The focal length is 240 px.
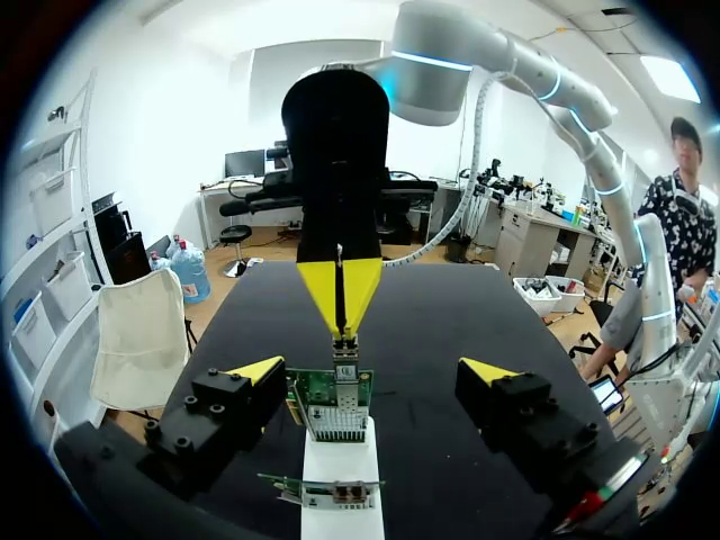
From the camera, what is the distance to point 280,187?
15.1 cm

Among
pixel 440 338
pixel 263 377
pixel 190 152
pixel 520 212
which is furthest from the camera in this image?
pixel 190 152

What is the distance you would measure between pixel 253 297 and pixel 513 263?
1.902 meters

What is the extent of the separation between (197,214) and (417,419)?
9.392 feet

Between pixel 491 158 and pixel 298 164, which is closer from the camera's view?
pixel 298 164

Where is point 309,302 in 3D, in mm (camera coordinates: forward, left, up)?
(454, 119, -53)

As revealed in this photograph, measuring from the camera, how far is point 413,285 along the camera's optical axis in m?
0.524

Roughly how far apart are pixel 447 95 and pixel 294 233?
285.4 centimetres

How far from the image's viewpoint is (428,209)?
99.29 inches

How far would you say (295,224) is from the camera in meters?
2.916

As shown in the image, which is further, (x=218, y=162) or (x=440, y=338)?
(x=218, y=162)

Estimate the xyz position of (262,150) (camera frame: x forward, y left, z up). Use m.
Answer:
(2.433, 1.343, 1.556)

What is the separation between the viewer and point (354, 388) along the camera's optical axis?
148 mm

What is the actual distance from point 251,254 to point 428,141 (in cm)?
243.3

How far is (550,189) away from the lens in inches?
82.30

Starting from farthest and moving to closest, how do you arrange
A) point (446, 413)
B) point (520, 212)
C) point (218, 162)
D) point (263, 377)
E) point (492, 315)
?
point (218, 162)
point (520, 212)
point (492, 315)
point (446, 413)
point (263, 377)

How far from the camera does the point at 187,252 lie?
55.41 inches

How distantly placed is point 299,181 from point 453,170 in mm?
2996

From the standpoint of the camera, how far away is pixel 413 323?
16.38 inches

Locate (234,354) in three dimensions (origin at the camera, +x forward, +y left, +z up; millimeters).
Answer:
(317, 216, -127)

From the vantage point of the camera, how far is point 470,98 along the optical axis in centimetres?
214.4

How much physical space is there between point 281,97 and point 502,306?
3144 mm

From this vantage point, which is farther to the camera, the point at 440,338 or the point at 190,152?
the point at 190,152
